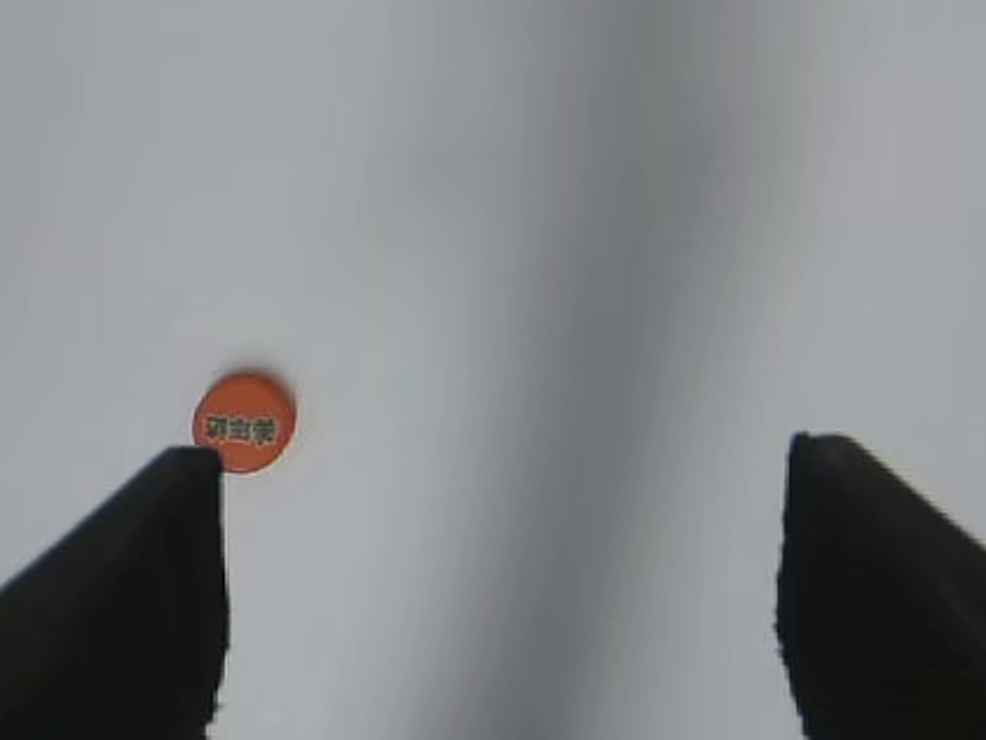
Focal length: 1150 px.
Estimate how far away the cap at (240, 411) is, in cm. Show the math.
Real size ~ 3.1 cm
Edge pixels: (211, 385), (285, 453)
Size in pixels = sqrt((285 - 211)**2 + (453 - 385)**2) = 100 px
Depth = focal length * real size / size in pixels = 1150 * 3.1 / 100 = 35.6 cm
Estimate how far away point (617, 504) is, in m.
0.37
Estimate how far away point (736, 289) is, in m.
0.37
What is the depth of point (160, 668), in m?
0.10
